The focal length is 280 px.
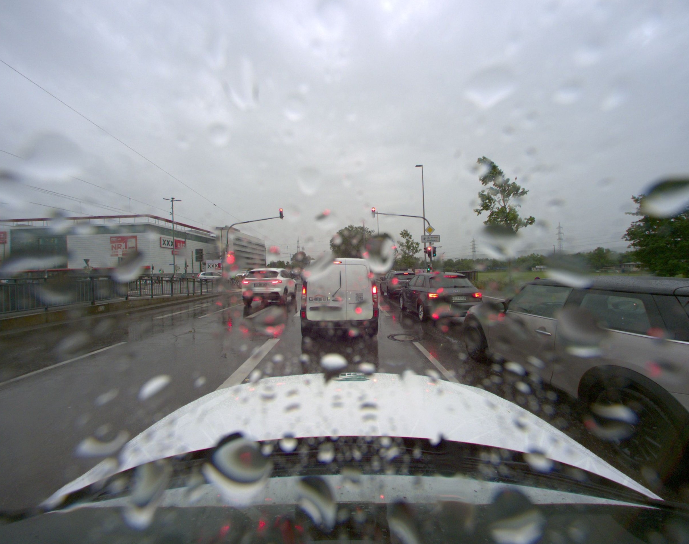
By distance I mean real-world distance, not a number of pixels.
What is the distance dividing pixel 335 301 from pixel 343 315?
35 cm

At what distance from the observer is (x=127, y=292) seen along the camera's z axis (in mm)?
10753

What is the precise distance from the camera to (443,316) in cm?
724

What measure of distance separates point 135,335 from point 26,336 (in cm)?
458

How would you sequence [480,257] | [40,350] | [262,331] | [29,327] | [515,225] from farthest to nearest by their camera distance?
[480,257]
[515,225]
[262,331]
[40,350]
[29,327]

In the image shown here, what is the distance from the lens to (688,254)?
27.1 m

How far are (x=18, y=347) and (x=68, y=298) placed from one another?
1869 millimetres

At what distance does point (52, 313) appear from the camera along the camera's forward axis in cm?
780

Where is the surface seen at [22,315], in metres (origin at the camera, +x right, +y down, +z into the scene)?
(-8.36, 1.12, 7.12)

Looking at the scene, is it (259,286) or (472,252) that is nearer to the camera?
(259,286)

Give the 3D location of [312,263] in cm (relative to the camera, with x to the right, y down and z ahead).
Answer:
(-69, -19, 602)

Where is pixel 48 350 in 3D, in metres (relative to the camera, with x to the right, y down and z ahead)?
(-8.33, 2.17, 7.72)

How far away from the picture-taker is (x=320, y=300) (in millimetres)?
5883

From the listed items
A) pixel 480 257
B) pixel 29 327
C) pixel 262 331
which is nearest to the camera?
pixel 29 327

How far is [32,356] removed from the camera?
7425 millimetres

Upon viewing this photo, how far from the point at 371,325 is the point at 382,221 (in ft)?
61.6

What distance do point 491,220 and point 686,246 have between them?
108 feet

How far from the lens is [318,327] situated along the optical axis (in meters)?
5.82

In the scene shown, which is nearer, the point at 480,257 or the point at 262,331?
the point at 262,331

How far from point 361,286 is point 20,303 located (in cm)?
893

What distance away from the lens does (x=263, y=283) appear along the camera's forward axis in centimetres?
1146

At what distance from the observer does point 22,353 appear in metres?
7.14

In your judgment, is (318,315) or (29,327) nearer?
(318,315)
